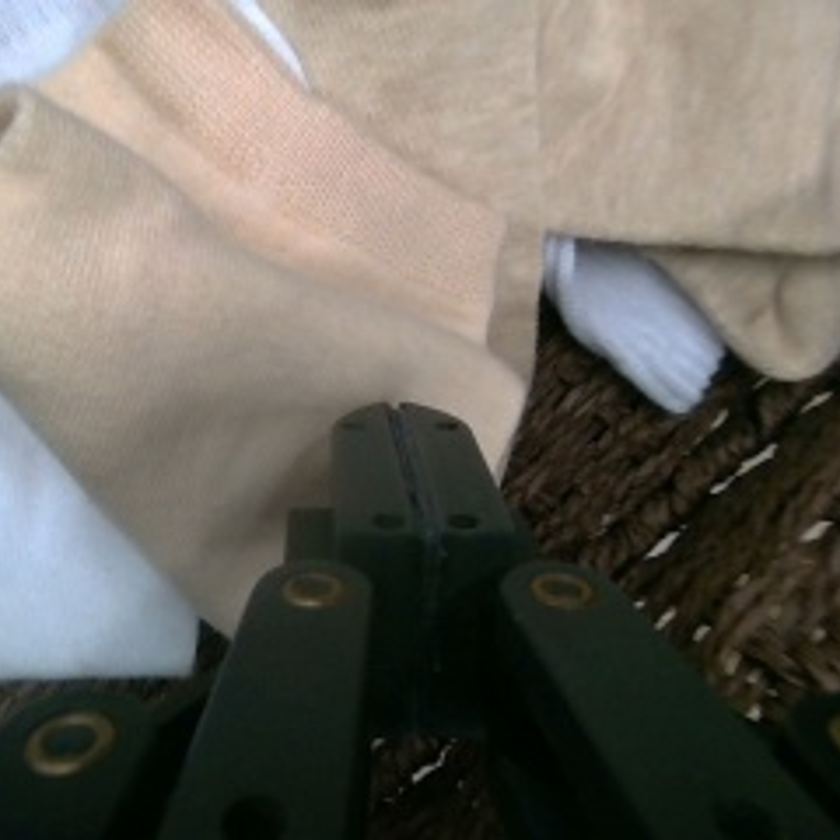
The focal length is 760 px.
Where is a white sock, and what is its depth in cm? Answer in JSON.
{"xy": [628, 313], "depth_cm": 15.0}
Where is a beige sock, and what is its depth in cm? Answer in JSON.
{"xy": [215, 278], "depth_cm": 9.3}
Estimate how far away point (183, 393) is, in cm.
9.5
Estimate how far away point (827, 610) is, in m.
0.12
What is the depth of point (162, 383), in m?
0.09
